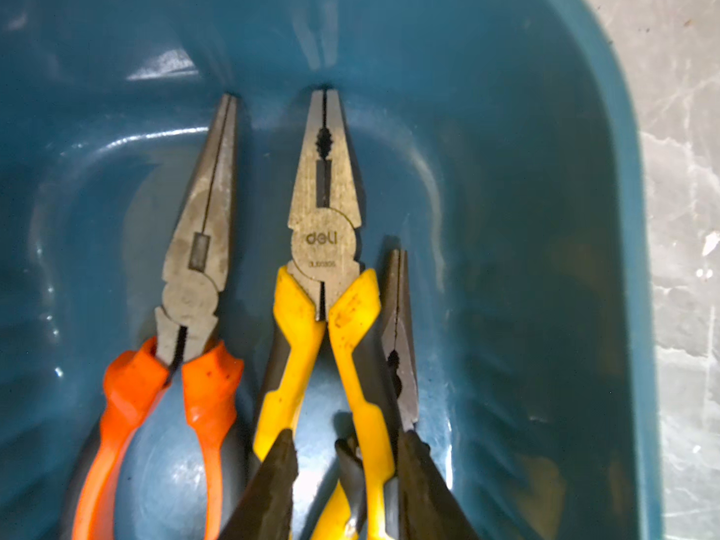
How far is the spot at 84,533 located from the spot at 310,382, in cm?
I get 7.9 cm.

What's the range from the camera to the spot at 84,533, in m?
Approximately 0.098 m.

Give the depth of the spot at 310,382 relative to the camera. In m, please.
The depth is 0.123 m.

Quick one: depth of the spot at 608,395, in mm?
The spot at 608,395 sits about 74 mm away.

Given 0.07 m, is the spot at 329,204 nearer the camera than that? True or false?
false

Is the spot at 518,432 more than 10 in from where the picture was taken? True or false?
false

